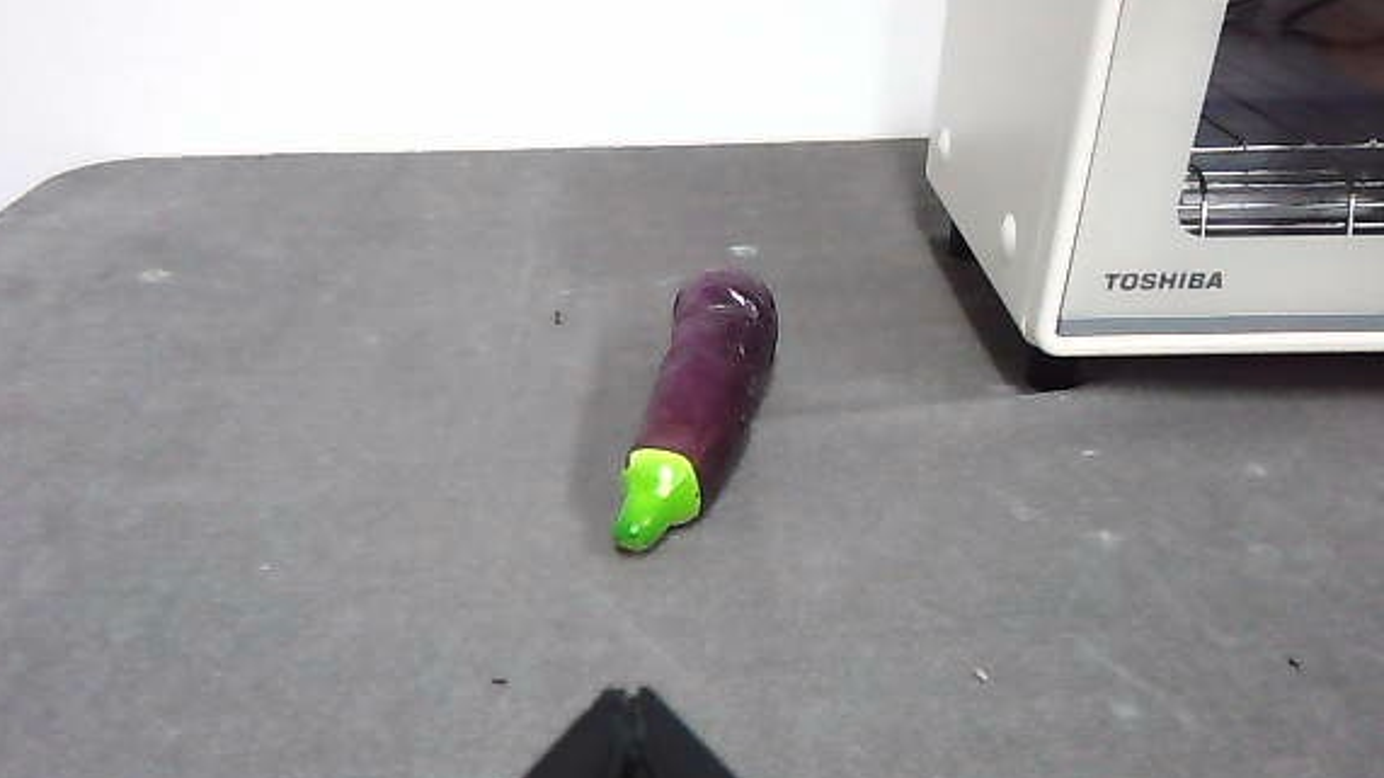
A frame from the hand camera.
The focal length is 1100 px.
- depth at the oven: 36 centimetres
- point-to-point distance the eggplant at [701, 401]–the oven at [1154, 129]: 17 centimetres
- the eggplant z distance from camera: 38 centimetres
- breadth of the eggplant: 4 centimetres
